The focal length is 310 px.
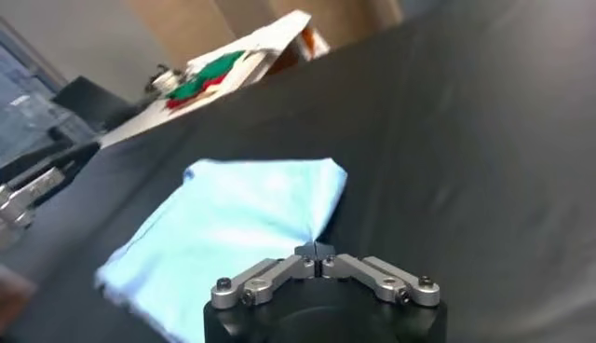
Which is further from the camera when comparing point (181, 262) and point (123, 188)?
point (123, 188)

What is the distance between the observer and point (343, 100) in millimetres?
408

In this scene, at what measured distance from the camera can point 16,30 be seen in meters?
3.116

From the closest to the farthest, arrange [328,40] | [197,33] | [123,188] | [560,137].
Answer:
[560,137]
[123,188]
[328,40]
[197,33]

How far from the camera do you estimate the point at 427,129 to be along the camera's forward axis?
280mm

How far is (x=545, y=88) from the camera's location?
241 millimetres

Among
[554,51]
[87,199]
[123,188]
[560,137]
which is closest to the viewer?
[560,137]

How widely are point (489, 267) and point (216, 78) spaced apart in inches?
32.66

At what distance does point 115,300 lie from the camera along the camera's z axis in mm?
364

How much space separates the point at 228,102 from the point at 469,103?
53.5cm

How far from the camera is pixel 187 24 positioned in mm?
2047

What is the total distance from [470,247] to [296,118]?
0.306m

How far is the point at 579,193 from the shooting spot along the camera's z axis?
0.174 m

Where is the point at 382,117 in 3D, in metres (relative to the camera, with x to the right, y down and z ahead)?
(0.089, -0.064, 0.331)

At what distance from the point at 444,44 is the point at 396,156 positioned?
18.7 cm

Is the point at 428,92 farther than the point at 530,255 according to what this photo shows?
Yes

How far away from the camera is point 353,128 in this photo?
349 millimetres

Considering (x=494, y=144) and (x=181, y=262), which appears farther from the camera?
(x=181, y=262)

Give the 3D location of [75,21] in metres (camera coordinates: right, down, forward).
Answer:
(-2.394, -1.656, 3.243)

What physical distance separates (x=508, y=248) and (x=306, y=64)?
492mm

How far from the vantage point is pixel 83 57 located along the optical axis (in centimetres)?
341.2

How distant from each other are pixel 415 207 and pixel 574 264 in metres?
0.094

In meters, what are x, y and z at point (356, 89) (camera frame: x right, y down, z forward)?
(0.075, -0.116, 0.407)
